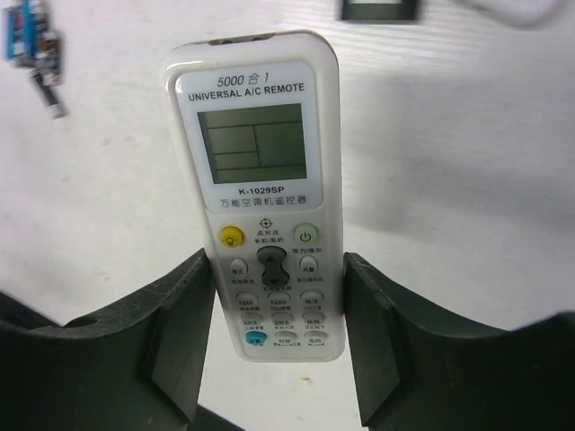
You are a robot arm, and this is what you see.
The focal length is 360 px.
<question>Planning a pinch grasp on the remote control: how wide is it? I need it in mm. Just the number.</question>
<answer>46</answer>
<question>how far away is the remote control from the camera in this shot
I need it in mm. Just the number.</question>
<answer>94</answer>
